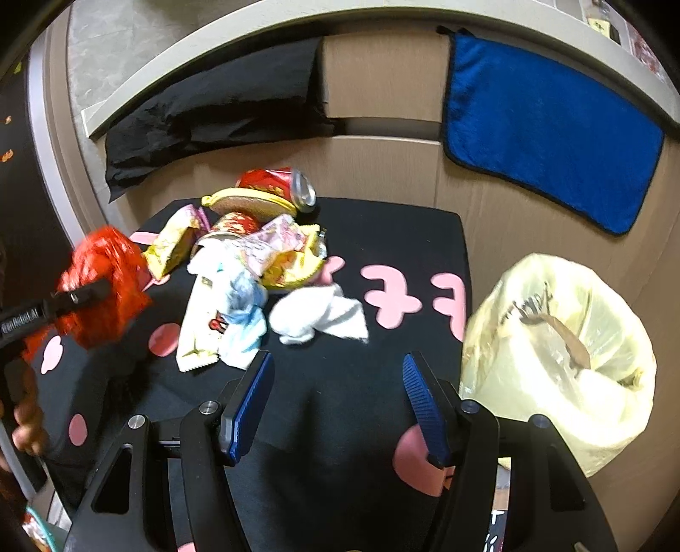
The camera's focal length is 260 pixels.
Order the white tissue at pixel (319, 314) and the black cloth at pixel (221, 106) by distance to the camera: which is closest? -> The white tissue.
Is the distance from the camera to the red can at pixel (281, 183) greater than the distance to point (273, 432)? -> Yes.
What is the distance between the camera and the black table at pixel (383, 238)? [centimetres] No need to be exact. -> 29 centimetres.
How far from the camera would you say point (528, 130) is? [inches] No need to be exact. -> 9 inches.
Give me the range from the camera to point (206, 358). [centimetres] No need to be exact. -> 19 centimetres.
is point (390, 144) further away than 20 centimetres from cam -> Yes.
